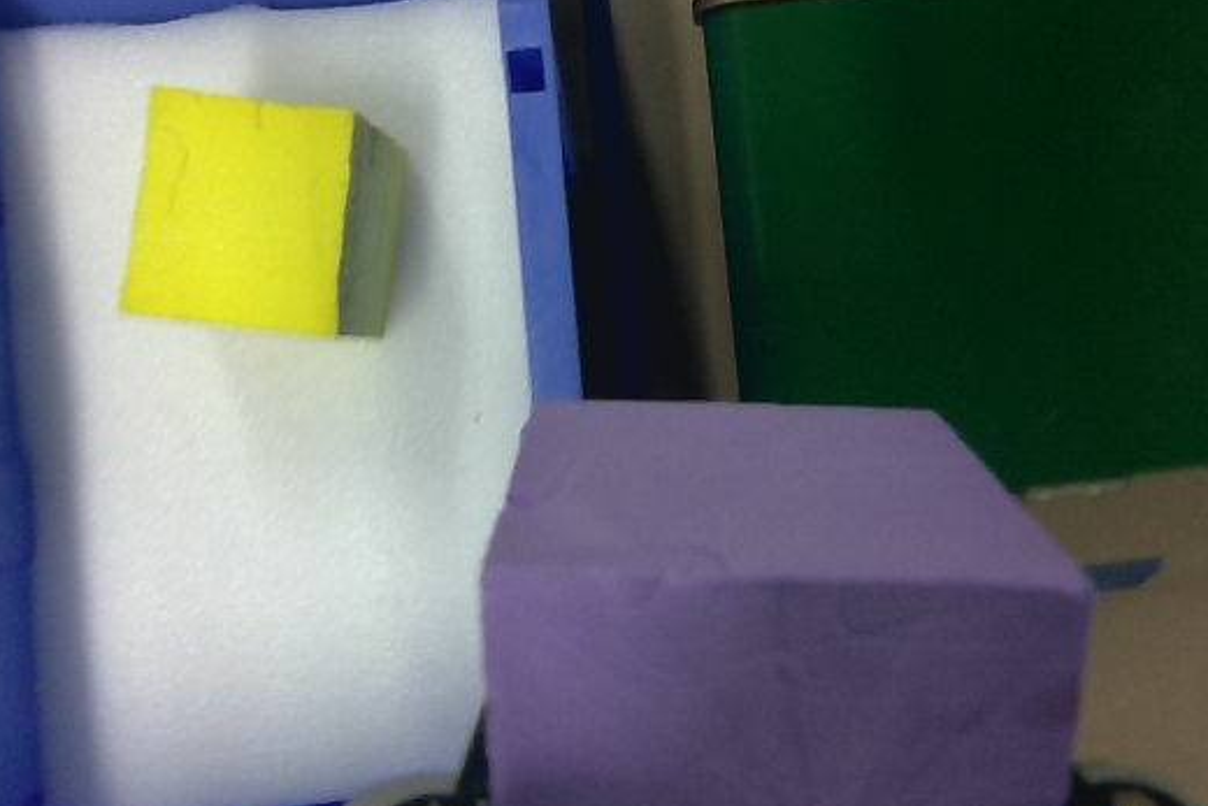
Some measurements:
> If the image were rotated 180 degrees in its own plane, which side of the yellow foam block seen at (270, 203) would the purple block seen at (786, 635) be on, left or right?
left
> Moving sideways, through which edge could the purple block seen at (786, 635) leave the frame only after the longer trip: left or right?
left
